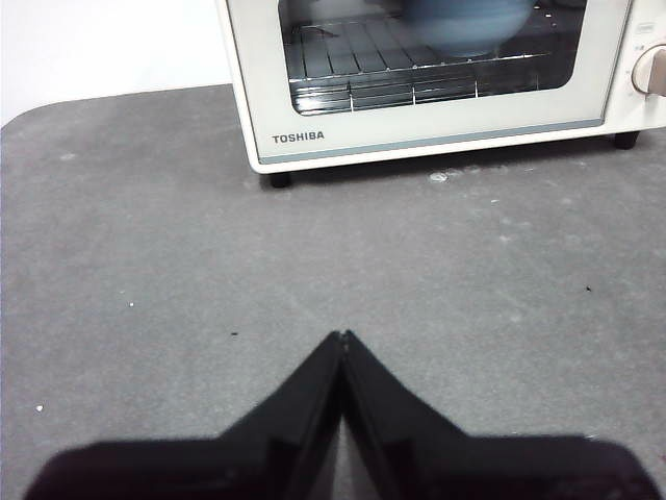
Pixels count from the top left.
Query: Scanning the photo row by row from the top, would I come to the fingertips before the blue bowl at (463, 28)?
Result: no
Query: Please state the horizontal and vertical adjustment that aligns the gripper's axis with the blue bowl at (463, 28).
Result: right by 3.6 inches / up by 4.0 inches
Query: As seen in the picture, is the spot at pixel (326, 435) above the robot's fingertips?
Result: no
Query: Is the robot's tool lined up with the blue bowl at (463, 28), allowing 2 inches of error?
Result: no
